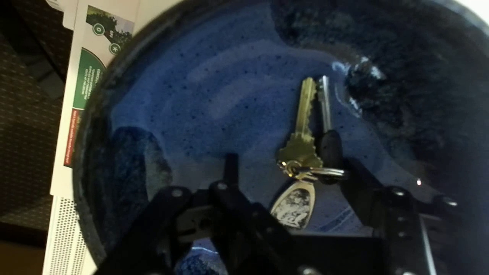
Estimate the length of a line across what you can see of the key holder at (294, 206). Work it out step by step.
Real span ~ 2.5 cm
Edge pixels: (277, 196), (313, 210)
Apparent span = sqrt((313 - 277)**2 + (210 - 196)**2) = 39 px
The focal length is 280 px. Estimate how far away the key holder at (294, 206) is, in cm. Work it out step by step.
Distance = focal length * real span / apparent span = 280 * 2.5 / 39 = 17.9 cm
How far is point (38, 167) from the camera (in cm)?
107.8
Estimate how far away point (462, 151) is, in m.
0.128
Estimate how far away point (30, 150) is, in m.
1.044
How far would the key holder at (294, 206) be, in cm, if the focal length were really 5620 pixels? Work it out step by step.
Distance = focal length * real span / apparent span = 5620 * 2.5 / 39 = 360.3 cm
